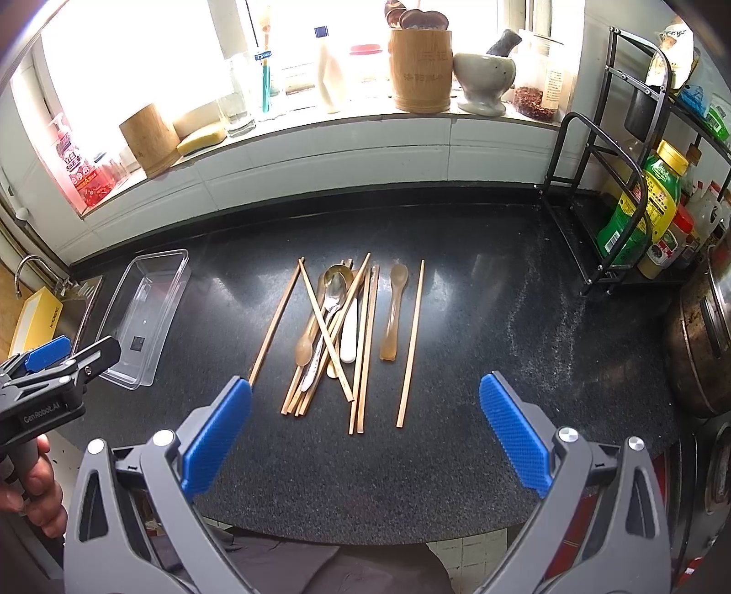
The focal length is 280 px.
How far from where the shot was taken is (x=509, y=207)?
46.4 centimetres

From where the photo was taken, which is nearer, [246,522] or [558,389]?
[246,522]

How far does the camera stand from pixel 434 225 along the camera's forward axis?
1.481ft

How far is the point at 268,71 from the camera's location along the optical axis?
0.304 meters

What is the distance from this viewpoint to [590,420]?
254 mm

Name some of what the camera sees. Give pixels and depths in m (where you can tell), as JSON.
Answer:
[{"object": "metal spoon", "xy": [331, 311], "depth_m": 0.363}, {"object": "pale horn-coloured spoon", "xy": [305, 347], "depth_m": 0.340}, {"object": "black wire rack", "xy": [612, 192]}, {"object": "white-handled utensil", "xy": [349, 336], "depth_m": 0.348}]

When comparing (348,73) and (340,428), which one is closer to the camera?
(340,428)

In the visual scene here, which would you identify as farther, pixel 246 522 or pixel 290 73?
pixel 290 73

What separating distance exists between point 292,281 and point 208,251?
22.1cm

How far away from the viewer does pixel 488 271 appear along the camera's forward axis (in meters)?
0.392

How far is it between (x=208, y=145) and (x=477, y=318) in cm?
51.8

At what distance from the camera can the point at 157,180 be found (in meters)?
0.399

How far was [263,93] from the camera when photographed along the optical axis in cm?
33.5

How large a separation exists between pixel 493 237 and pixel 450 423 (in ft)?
0.999

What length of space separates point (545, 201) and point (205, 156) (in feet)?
2.035

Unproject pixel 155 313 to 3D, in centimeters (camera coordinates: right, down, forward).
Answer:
(-39.9, 2.4, 41.7)

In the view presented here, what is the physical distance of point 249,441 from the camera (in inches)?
11.64

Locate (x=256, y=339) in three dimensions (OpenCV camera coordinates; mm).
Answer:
(-157, 55, 371)
